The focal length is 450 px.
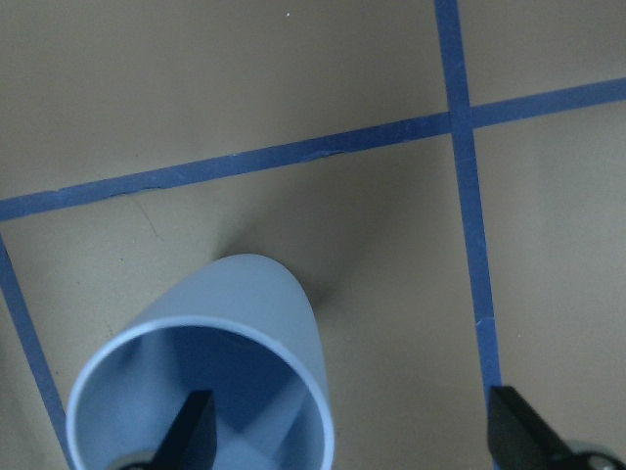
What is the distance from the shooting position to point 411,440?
0.814 ft

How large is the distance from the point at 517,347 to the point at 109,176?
22.0 cm

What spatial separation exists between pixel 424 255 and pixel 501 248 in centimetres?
3.7

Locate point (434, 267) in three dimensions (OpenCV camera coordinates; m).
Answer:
(0.059, 0.016, 0.224)

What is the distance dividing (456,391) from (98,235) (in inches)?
7.84

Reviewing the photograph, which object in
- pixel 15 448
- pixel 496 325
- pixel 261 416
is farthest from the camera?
pixel 15 448

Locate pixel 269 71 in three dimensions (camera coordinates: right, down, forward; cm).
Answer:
(-2.0, -7.3, 20.3)

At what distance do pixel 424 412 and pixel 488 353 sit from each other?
47mm

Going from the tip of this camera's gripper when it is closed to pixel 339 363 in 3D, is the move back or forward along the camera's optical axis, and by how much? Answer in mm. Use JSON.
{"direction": "forward", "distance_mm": 77}

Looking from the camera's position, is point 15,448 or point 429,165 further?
point 15,448

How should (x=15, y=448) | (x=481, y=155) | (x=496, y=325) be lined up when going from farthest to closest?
1. (x=15, y=448)
2. (x=496, y=325)
3. (x=481, y=155)

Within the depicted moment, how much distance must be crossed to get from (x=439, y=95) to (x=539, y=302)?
11.4 centimetres

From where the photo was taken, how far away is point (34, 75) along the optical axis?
20.4 cm

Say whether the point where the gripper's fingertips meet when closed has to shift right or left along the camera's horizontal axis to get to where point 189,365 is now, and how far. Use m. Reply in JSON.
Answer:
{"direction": "left", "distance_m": 0.067}

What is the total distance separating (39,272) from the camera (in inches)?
8.95

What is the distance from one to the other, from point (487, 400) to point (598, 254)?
0.094 metres

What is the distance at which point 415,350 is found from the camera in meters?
0.235

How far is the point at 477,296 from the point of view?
22.7 centimetres

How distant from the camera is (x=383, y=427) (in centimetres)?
24.6

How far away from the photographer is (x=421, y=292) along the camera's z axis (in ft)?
0.745

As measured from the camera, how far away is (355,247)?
22.2cm

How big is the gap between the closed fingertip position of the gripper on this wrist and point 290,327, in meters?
0.038

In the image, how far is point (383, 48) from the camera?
200mm

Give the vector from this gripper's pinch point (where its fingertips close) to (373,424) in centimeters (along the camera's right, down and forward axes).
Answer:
(2.0, 4.5, 8.6)

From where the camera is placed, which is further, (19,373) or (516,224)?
(19,373)

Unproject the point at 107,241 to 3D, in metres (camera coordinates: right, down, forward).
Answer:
(-0.102, 0.003, 0.223)

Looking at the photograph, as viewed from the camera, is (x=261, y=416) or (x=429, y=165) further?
(x=429, y=165)
